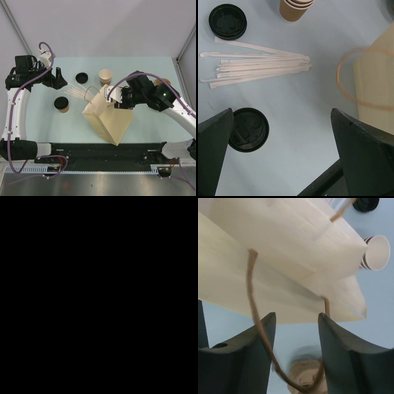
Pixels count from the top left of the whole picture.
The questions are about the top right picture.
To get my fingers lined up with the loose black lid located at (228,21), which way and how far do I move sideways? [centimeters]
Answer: Close to 14.0 centimeters to the left.
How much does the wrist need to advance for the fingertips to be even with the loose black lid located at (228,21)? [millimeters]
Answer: I'd say 339 millimeters.
